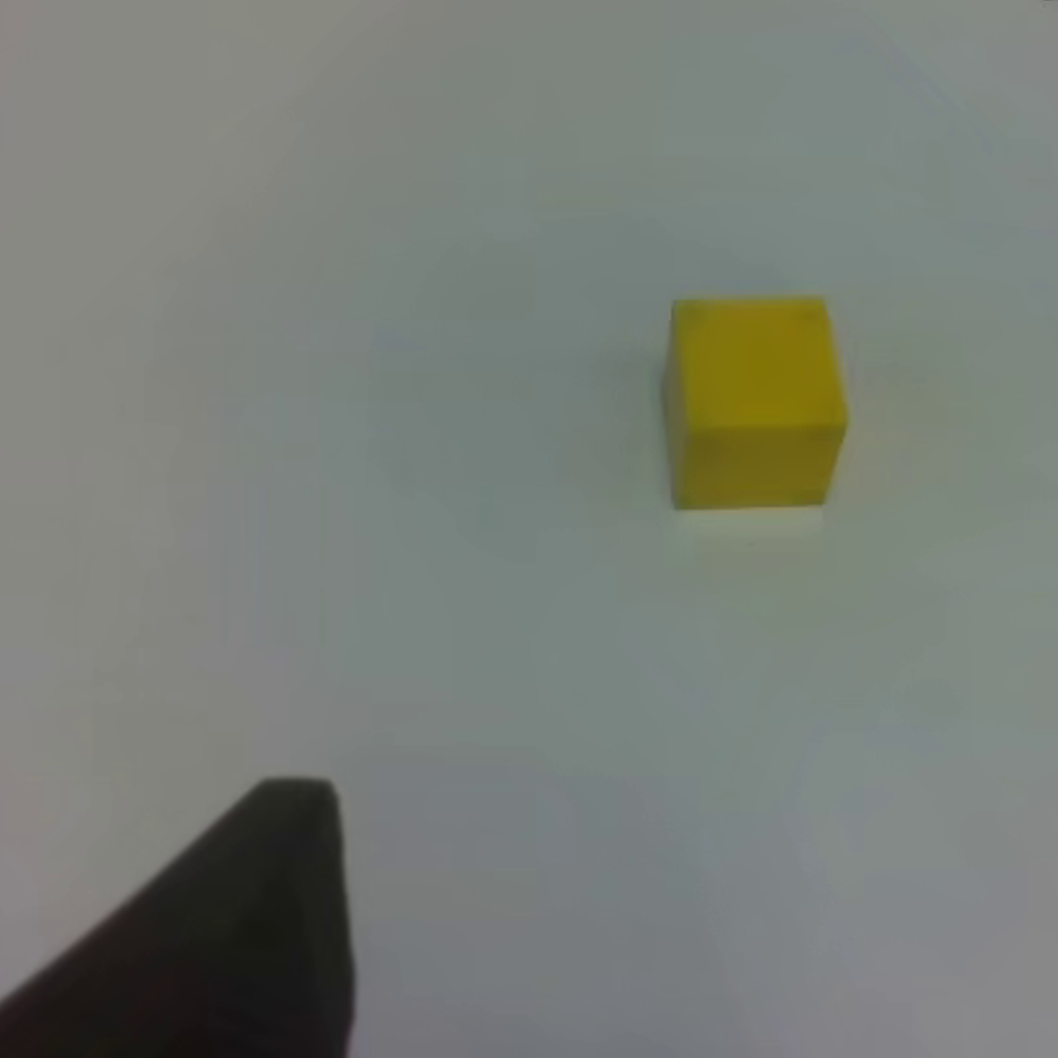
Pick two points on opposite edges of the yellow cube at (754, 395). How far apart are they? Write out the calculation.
Physical span ≈ 5.2 cm
Edge pixels: (752, 301), (758, 506)
Span in pixels = √((758 − 752)² + (506 − 301)²) = 205 px
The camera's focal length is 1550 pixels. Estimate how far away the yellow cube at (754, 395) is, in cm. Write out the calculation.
Depth = focal length × physical span ÷ span in pixels = 1550 × 5.2 ÷ 205 = 39.3 cm
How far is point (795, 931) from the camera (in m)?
0.342
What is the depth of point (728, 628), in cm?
38.3
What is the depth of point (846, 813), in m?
0.358
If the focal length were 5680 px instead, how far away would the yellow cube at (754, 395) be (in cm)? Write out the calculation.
Depth = focal length × physical span ÷ span in pixels = 5680 × 5.2 ÷ 205 = 144.1 cm
